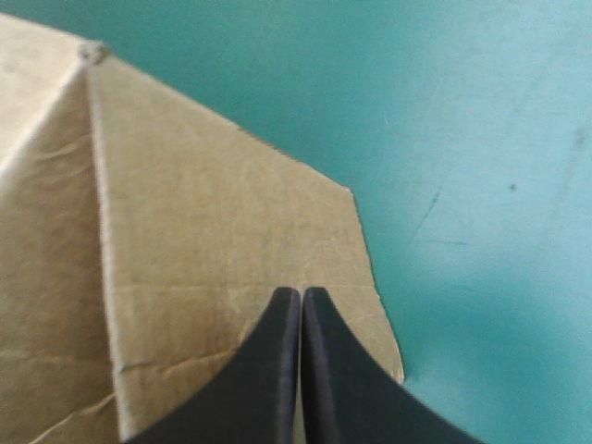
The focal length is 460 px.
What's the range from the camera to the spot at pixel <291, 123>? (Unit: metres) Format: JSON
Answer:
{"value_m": 0.282}
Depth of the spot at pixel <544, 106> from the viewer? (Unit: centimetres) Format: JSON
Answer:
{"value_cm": 22.7}
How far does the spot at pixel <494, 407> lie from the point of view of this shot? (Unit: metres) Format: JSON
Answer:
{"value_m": 0.215}
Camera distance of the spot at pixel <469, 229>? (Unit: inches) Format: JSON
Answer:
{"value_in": 9.1}
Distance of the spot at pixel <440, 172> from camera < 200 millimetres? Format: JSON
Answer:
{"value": false}
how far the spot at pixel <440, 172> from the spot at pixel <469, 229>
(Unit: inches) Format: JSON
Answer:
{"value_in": 1.3}
